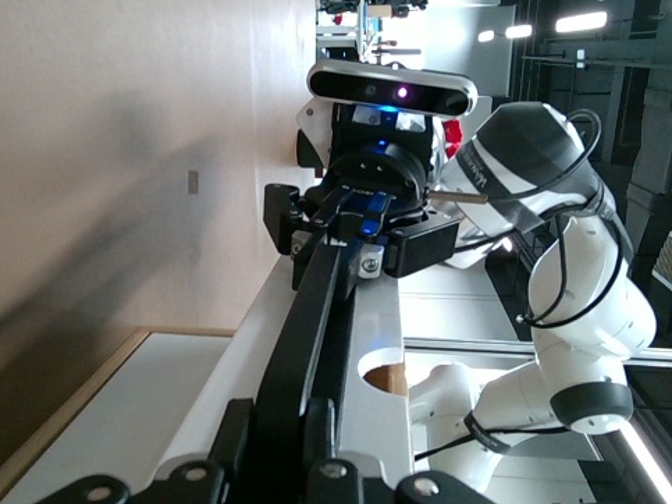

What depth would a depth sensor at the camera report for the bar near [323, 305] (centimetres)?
20.7 centimeters

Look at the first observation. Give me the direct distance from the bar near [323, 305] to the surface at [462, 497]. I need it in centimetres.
10.6 centimeters

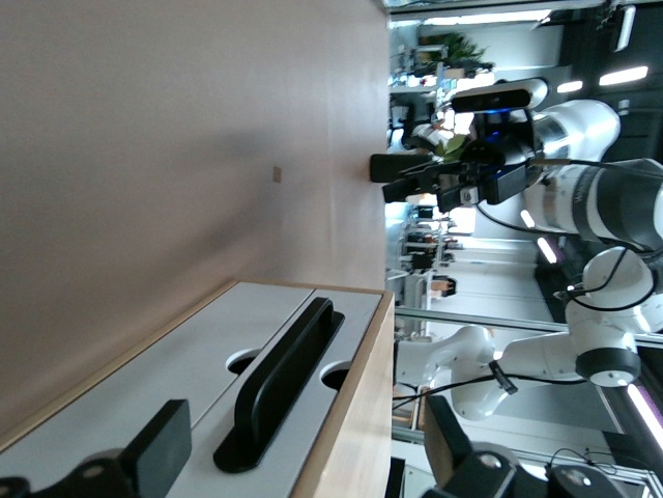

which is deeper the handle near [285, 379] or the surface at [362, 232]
the surface at [362, 232]

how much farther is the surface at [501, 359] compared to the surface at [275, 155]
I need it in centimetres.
34.4 centimeters

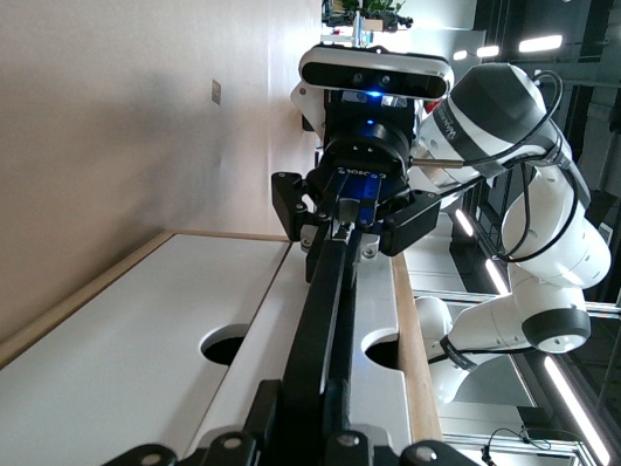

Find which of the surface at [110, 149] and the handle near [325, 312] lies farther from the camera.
the surface at [110, 149]

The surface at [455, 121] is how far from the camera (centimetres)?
44.2 centimeters

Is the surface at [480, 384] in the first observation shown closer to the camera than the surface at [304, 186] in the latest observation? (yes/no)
no

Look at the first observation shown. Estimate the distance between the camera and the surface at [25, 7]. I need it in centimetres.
26.5 centimeters

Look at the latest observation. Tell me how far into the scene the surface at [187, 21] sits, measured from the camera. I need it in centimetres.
41.9 centimeters

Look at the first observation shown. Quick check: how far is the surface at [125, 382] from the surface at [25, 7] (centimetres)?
23.9 centimeters

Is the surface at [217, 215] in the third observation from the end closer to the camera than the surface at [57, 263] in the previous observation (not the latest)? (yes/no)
no

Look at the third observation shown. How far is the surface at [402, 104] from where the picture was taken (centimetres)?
32.9 centimeters

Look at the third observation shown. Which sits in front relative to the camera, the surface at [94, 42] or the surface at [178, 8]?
the surface at [94, 42]

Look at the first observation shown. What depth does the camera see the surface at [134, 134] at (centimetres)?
40.1 centimeters

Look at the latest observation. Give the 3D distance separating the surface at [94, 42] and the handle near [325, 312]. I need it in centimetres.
22.3 centimeters

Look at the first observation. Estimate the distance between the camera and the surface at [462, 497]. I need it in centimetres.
10.9 centimeters

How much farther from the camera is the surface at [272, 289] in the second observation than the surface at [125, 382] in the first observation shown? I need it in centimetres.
11.1 centimeters

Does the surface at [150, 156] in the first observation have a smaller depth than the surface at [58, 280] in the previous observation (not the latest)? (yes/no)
no

